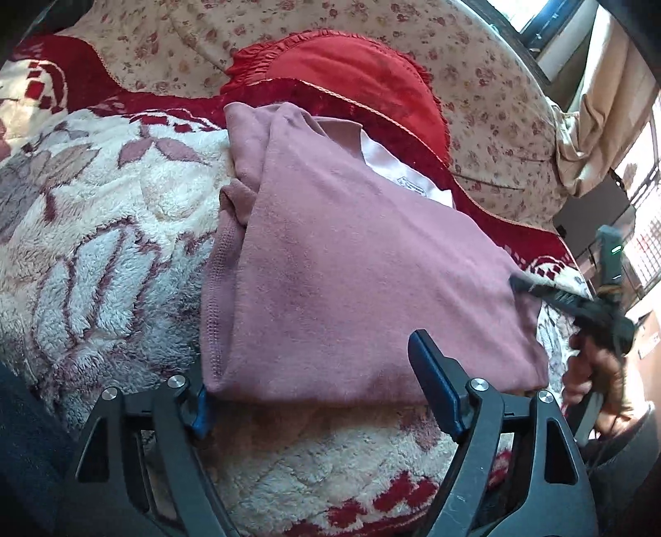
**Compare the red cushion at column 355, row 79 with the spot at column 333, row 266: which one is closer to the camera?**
The spot at column 333, row 266

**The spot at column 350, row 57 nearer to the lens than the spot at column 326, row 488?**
No

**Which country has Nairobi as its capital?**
Kenya

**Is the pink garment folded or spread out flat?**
Folded

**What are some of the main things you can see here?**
Folded garment, patterned blanket, cushion, curtain, grippers

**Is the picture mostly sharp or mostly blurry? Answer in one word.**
Sharp

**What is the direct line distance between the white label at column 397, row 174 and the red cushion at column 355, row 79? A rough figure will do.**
Around 16cm

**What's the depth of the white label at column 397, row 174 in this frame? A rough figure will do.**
Around 28cm

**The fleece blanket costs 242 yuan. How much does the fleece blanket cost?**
242 yuan

